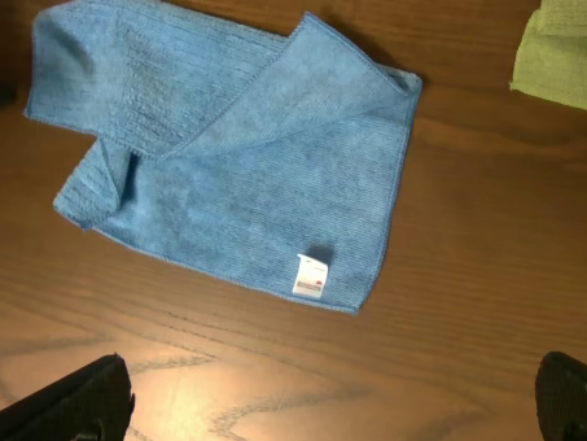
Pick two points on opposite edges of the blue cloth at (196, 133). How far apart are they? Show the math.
Actual span ≈ 29.3 cm
Opposite edges: (30, 97), (398, 178)
Span in pixels = √((398 − 30)² + (178 − 97)²) = 377 px
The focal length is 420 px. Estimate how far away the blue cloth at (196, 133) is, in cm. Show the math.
Depth = focal length × actual span / span in pixels = 420 × 29.3 / 377 = 32.6 cm
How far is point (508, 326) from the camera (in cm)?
29.2
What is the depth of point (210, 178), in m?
0.313
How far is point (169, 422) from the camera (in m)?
0.307
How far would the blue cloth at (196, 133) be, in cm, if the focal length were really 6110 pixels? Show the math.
Depth = focal length × actual span / span in pixels = 6110 × 29.3 / 377 = 474.9 cm
